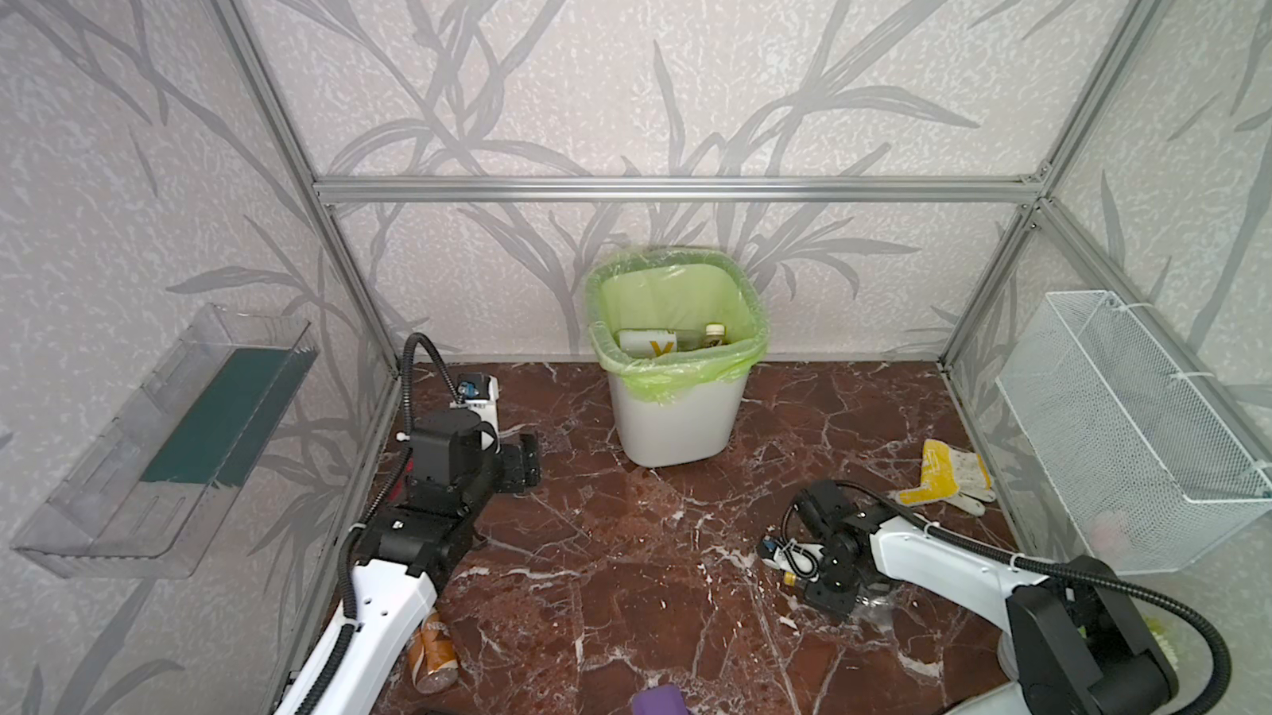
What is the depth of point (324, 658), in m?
0.446
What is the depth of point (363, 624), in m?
0.465
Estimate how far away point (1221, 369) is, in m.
0.700
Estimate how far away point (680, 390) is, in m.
0.846
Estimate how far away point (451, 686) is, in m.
0.817
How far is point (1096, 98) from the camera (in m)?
0.853
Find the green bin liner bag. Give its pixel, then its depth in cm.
(686, 291), 100.8 cm
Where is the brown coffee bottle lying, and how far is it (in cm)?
(436, 654), 80.7 cm
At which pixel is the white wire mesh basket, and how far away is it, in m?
(1165, 499), 0.625 m
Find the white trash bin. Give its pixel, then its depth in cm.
(648, 433), 97.7 cm
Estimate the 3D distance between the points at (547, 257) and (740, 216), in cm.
36.3
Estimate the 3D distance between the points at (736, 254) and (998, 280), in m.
0.494
